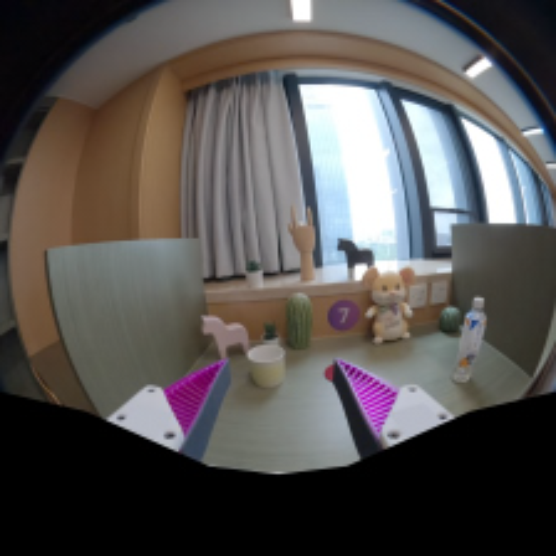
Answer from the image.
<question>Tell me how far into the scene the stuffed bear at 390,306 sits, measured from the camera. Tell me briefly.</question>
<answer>Around 63.9 cm.</answer>
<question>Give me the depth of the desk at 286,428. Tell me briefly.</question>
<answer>The desk at 286,428 sits about 36.0 cm away.</answer>
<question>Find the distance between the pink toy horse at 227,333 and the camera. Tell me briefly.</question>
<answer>It's 65.5 cm away.</answer>
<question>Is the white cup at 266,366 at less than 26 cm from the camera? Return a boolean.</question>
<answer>false</answer>
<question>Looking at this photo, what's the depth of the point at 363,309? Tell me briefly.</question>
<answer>It's 74.3 cm away.</answer>
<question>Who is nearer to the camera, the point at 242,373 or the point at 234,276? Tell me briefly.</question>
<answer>Going with the point at 242,373.</answer>
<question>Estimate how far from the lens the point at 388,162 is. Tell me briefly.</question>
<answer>122.4 cm or so.</answer>
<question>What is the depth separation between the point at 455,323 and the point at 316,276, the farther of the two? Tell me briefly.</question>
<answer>33.6 cm.</answer>
